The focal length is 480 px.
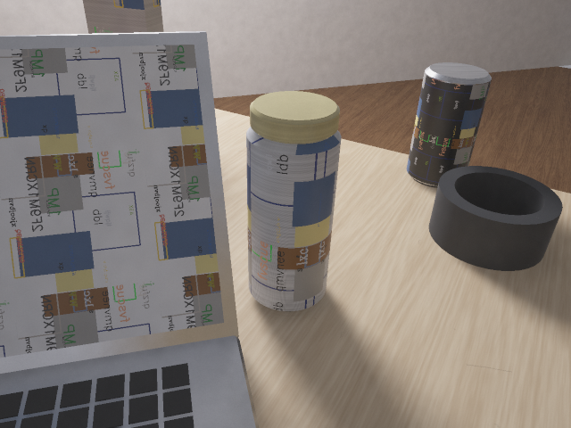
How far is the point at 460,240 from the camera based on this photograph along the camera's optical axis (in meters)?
0.412

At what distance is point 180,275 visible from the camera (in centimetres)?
31.4

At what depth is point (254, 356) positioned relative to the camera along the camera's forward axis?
0.323 meters

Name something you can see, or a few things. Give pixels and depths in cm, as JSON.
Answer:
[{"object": "jar", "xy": [291, 196], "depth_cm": 29.9}, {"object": "can", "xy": [447, 119], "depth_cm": 48.4}]

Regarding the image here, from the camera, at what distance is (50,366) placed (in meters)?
0.296

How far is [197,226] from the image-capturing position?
1.038ft

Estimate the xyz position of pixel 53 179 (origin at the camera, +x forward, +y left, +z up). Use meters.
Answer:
(0.296, 0.144, 0.021)

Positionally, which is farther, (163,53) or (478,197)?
(478,197)

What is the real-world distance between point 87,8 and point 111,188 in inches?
16.21

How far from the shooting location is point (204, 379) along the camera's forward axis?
0.958ft

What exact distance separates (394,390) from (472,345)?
73 mm

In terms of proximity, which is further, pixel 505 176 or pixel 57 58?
pixel 505 176

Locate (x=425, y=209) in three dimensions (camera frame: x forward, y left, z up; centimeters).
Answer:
(49.0, -14.3, 0.4)

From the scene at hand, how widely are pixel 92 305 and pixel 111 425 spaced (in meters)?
0.075

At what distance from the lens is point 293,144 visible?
0.285 m

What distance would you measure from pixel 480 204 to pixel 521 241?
0.300ft

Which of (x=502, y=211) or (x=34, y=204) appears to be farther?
(x=502, y=211)

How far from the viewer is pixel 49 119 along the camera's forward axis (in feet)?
0.970
